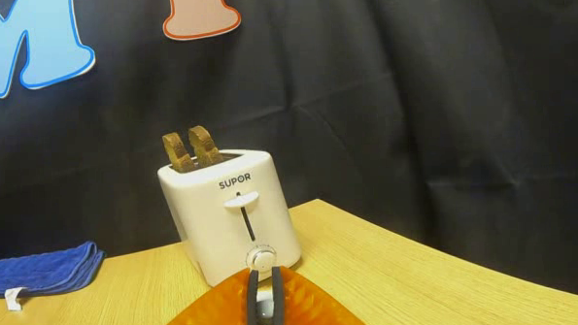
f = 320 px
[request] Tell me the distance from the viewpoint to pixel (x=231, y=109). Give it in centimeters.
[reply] 55.7
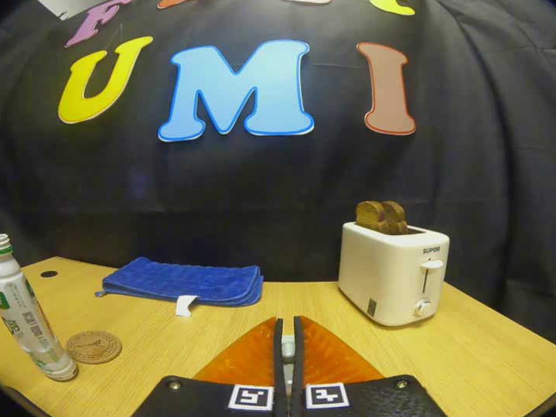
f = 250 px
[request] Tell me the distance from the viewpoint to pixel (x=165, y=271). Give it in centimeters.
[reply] 50.1
